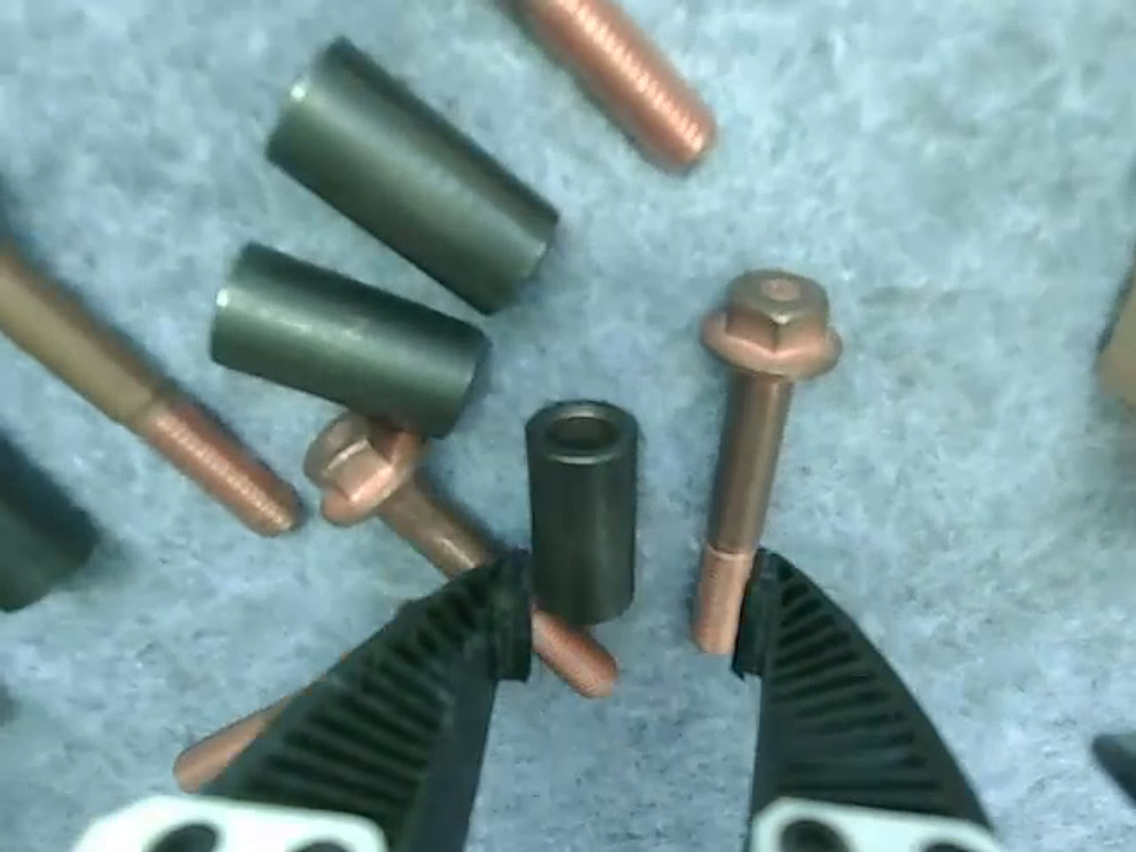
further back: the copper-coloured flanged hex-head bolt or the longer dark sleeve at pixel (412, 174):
the copper-coloured flanged hex-head bolt
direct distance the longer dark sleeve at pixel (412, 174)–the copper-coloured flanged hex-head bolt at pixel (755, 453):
2.6 inches
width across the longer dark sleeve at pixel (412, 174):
0.7 inches
